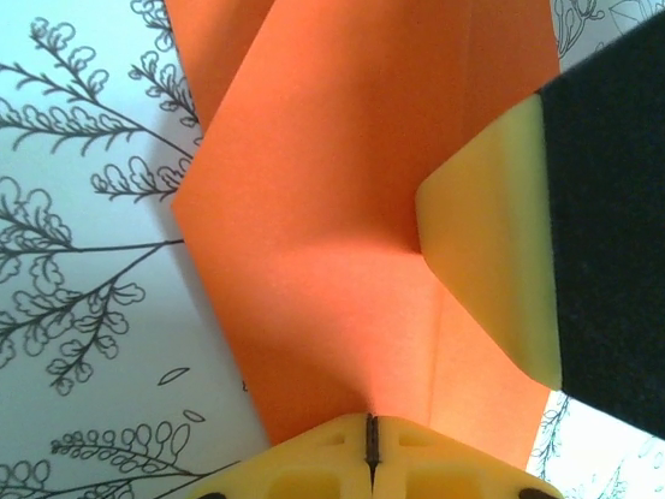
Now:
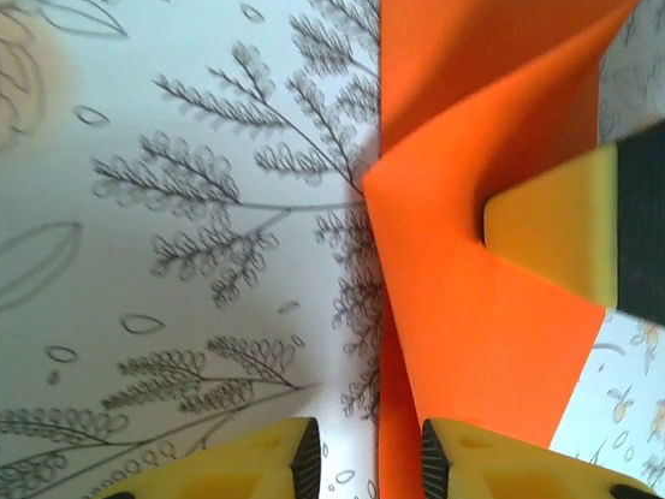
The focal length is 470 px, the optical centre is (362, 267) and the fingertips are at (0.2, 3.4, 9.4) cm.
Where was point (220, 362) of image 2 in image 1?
[76, 466]
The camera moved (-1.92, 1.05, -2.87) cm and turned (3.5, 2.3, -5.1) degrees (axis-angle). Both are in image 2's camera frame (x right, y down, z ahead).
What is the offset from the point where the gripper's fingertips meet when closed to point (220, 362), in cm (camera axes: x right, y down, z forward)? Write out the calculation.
Same point in image 1: (76, 466)
Lens distortion: small
With the camera's turn undone = (76, 466) rotated by (-3.5, -2.3, 5.1) degrees = (22, 478)
Shift in x = 22 − 220 = -198 px
Pixels from centre = 22 − 362 = -340 px
Depth = (focal length × move right − pixels from centre × move ahead) / shift = (470 × (-1.92) − (-340) × (-2.87)) / (-198) = (-902.4 − 975.8) / (-198) = -1878.2 / (-198) = 9.5 cm
Right of the camera = (x − centre x) × depth / focal length = (220 − 362) × 9.5 / 470 = -2.9 cm
Down from the camera = (y − centre y) × depth / focal length = (362 − 267) × 9.5 / 470 = 1.9 cm
From the fingertips = (right, down, depth) − fingertips = (-2.9, 1.9, 9.5) − (0.2, 3.4, 9.4) = (-3.1, -1.5, 0.1) cm
Between the fingers? maybe
